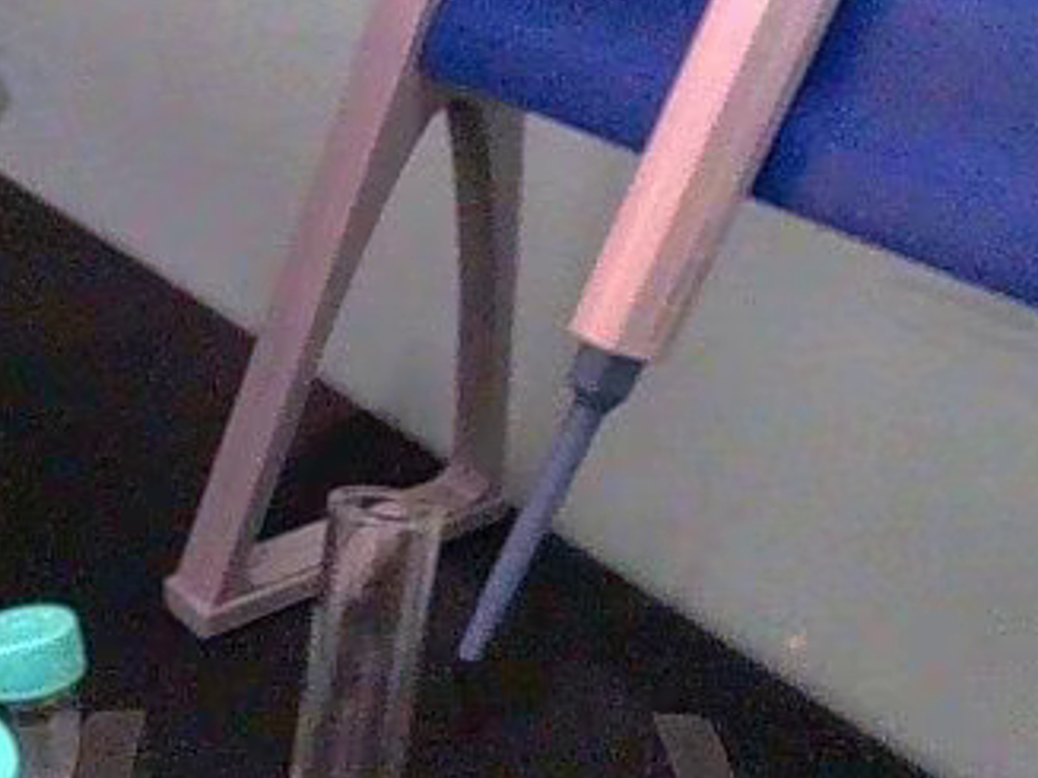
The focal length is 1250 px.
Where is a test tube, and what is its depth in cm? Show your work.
Pixel: (366, 639)
Endpoints: (296, 748), (403, 763)
Size in the image = √((403 - 296)² + (763 - 748)²) = 108 px
Actual size ≈ 1.7 cm
Depth = focal length · actual size / size in the image = 1250 · 1.7 / 108 = 19.7 cm
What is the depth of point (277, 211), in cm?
65.0
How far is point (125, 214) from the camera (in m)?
0.754
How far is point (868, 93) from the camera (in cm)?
29.5
